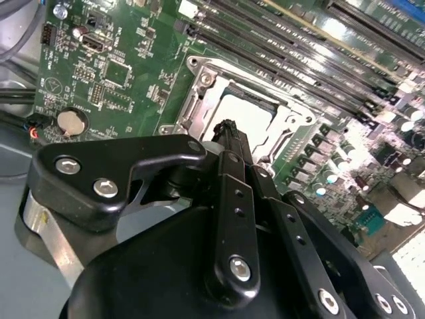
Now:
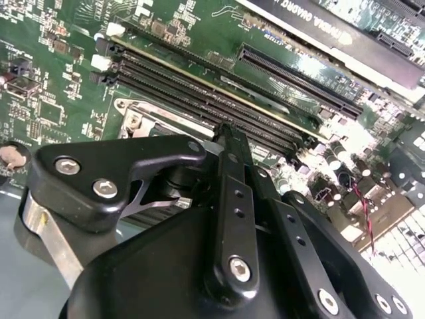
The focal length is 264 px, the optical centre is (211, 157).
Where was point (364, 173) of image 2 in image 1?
out of view
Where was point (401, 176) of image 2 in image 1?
out of view
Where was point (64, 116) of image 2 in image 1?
[131, 77]
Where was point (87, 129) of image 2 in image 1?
[153, 92]
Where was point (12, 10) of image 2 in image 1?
out of view
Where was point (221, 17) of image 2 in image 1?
out of view
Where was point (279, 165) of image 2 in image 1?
[347, 130]
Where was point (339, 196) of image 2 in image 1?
[408, 160]
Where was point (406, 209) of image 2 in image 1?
out of view
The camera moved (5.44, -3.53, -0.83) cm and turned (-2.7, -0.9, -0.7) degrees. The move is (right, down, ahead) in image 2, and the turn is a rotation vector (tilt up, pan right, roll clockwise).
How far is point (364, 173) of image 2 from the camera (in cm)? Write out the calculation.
Same point in image 1: out of view, so can't triangulate
Estimated depth ≈ 19.4 cm
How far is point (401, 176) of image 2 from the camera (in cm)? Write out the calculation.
Same point in image 1: out of view, so can't triangulate
Estimated depth ≈ 19.3 cm
